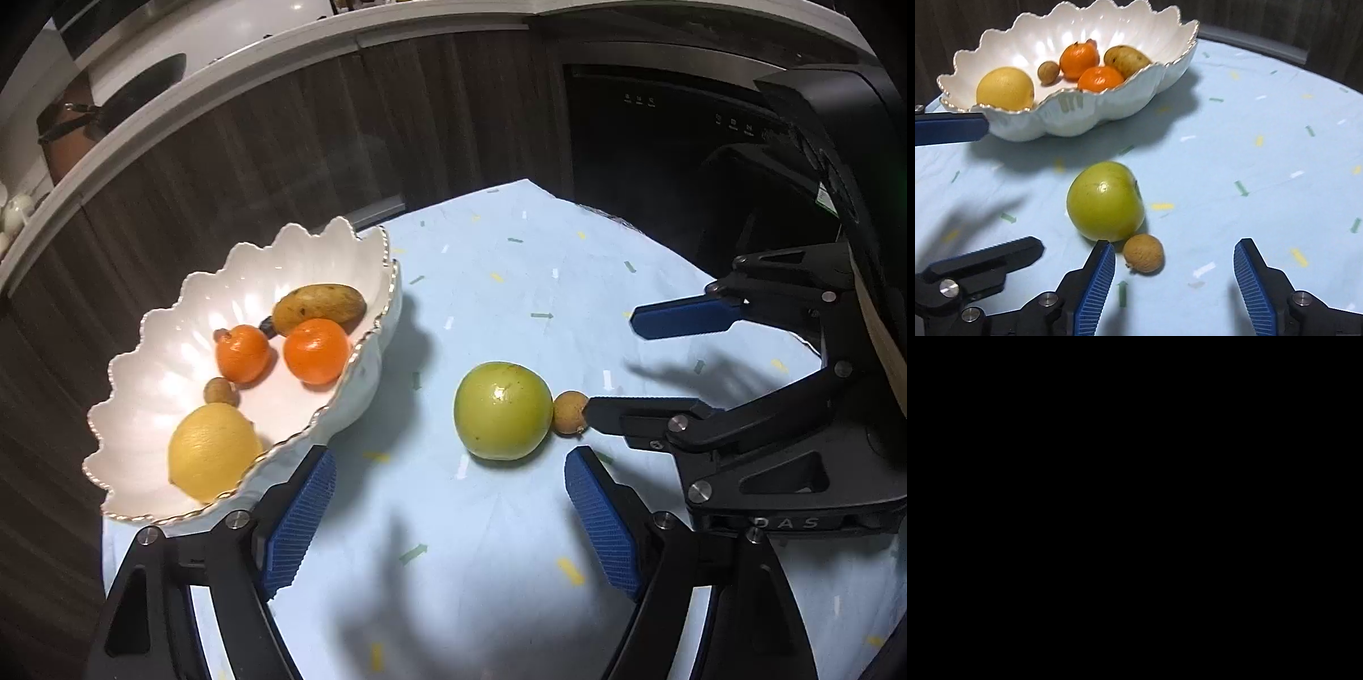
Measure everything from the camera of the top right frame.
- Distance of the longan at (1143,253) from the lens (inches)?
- around 5.8 inches
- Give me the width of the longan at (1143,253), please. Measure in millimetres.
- around 23 millimetres
